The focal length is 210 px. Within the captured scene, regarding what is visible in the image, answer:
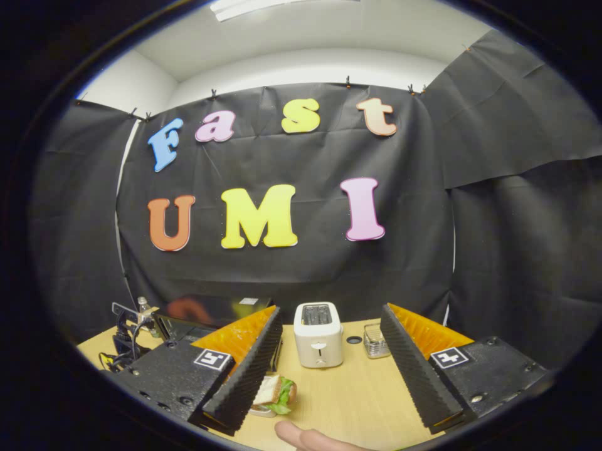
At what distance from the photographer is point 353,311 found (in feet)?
2.58

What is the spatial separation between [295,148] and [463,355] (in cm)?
94.7

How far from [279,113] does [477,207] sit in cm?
104.7

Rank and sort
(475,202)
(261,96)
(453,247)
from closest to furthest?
(475,202) → (453,247) → (261,96)

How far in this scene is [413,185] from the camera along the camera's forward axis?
80.6 centimetres

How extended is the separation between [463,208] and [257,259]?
93.9 centimetres

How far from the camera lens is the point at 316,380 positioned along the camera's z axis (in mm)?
368

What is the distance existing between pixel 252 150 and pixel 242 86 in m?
0.58

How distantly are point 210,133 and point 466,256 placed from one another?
1.42 metres

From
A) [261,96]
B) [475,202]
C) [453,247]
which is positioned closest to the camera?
[475,202]

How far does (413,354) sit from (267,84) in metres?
1.36

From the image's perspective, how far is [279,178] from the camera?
34.13 inches

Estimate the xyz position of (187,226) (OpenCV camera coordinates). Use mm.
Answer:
(-556, 2, 875)

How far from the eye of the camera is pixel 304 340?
1.396ft

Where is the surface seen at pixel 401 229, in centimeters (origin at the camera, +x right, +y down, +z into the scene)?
(43.5, 1.9, 80.3)

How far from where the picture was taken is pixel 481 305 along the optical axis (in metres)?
0.49

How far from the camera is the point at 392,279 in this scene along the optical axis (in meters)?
0.79

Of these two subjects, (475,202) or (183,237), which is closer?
(475,202)

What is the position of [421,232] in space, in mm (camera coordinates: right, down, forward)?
(532, 31, 783)

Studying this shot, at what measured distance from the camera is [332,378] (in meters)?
0.37

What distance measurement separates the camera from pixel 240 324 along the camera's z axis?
111 mm

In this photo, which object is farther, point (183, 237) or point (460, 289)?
point (183, 237)
